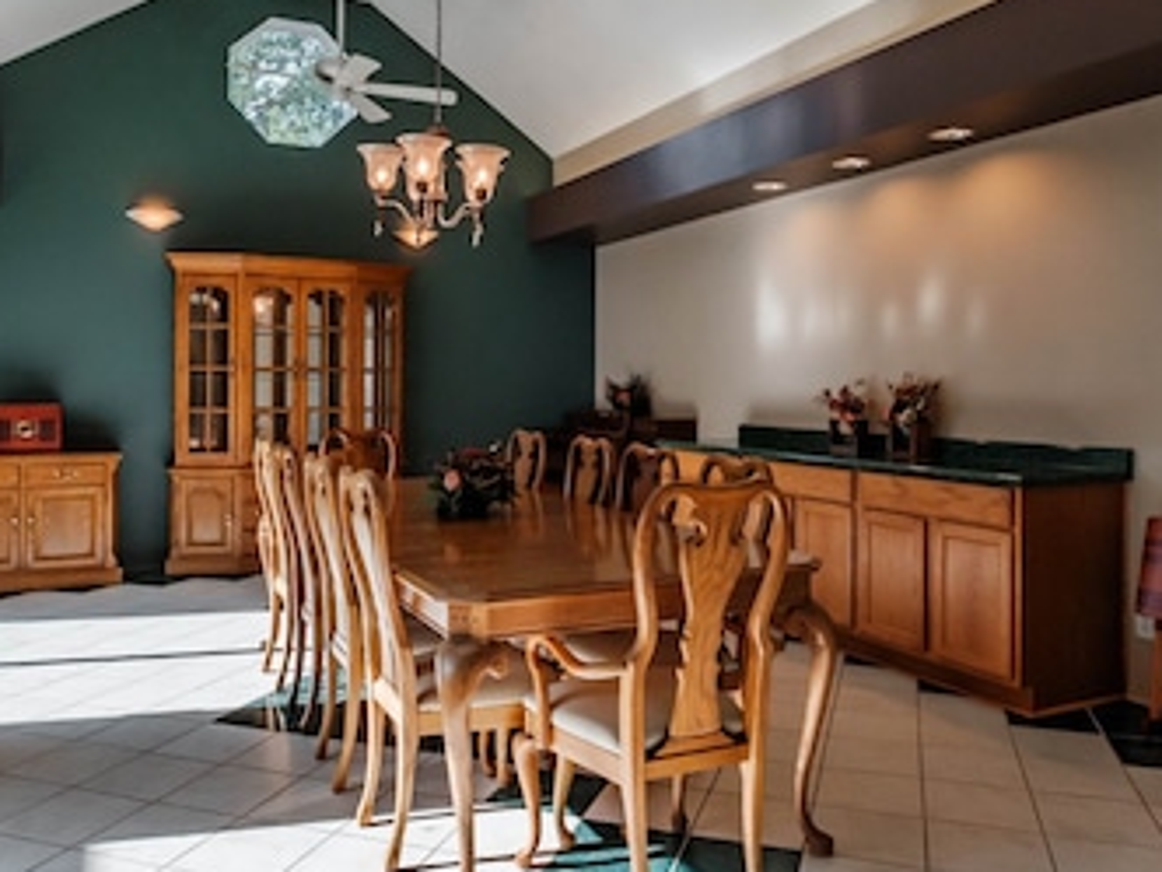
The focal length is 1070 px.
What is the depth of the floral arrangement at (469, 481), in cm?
395.3
